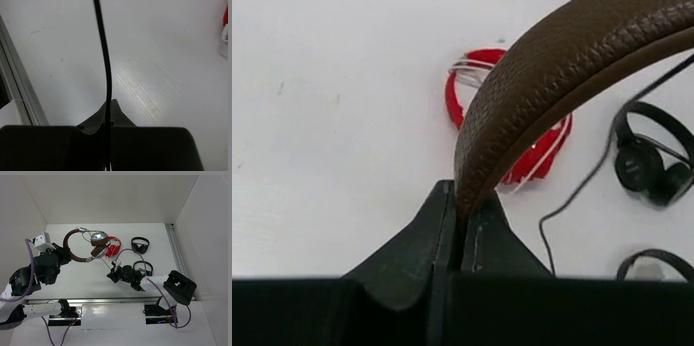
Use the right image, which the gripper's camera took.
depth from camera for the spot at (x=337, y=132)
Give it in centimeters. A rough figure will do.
59 centimeters

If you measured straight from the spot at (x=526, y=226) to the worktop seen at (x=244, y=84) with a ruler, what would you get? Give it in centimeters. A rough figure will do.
37 centimeters

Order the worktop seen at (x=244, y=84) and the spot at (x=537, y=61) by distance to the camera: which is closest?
The spot at (x=537, y=61)

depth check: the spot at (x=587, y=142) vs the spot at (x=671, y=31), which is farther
The spot at (x=587, y=142)

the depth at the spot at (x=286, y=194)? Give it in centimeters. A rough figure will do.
54 centimeters

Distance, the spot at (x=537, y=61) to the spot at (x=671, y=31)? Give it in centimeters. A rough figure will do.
3 centimeters

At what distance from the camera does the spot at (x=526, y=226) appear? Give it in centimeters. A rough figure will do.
64 centimeters

